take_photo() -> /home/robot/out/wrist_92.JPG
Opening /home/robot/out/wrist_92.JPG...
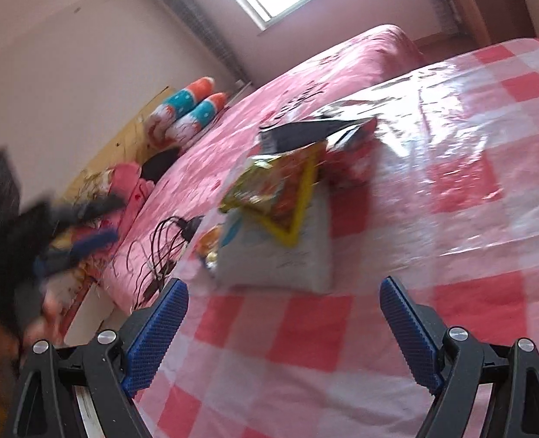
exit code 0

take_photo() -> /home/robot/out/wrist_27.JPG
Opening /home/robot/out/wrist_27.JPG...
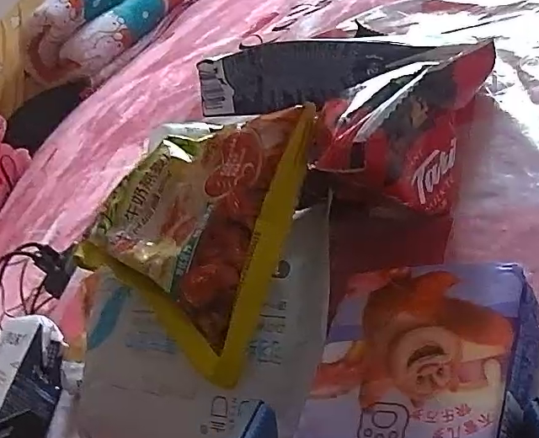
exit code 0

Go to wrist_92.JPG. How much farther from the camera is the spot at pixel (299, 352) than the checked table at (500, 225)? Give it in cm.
The spot at pixel (299, 352) is 5 centimetres farther back.

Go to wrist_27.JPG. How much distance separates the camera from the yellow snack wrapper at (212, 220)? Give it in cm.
I'd estimate 15 centimetres.

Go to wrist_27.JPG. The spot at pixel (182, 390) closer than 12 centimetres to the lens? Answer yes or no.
No.

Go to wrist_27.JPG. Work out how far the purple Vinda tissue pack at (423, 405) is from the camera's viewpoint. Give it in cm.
That's 10 centimetres.

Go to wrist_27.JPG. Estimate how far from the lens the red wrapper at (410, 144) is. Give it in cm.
Estimated at 14 centimetres.

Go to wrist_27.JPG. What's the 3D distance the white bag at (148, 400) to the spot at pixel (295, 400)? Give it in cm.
Roughly 6 centimetres.

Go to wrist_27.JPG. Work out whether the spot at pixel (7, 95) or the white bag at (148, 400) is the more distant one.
The spot at pixel (7, 95) sits farther back.

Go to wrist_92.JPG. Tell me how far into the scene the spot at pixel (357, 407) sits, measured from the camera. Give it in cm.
I'd say 12 centimetres.

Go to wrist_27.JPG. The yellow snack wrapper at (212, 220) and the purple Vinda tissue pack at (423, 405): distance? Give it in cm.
8 centimetres or so.

